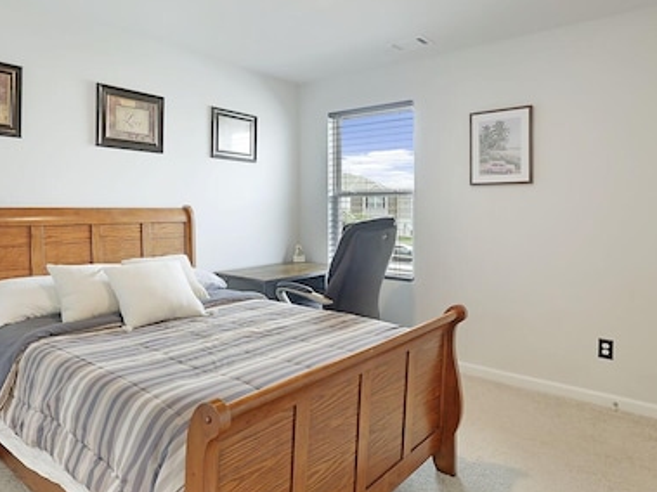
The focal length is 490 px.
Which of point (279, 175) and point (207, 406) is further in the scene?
point (279, 175)

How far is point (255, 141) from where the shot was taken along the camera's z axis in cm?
427

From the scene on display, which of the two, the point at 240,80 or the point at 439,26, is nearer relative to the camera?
the point at 439,26

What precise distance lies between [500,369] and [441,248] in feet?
3.22

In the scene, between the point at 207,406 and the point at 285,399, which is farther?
the point at 285,399

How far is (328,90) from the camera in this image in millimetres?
4451

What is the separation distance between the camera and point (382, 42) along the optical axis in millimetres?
3490

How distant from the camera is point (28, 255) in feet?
9.25

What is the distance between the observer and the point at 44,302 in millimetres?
2546

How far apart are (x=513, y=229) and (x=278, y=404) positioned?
2602 millimetres

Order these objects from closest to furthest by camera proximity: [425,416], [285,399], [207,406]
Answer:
1. [207,406]
2. [285,399]
3. [425,416]

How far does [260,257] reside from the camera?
4398 mm

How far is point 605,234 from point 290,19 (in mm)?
2456

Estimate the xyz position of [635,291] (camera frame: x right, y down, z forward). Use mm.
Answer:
(1893, 274, 3084)

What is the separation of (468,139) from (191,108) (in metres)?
2.16

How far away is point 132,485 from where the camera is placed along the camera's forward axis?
4.69 feet

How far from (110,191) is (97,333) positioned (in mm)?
1313

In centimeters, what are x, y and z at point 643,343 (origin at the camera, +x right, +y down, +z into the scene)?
(193, 59, 308)

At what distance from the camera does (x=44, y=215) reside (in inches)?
113

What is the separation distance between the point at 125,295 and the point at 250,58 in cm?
228

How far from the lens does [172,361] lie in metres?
1.93

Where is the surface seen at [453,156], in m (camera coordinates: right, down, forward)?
(0.97, -0.70, 3.77)

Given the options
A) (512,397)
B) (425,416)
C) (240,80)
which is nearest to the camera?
(425,416)
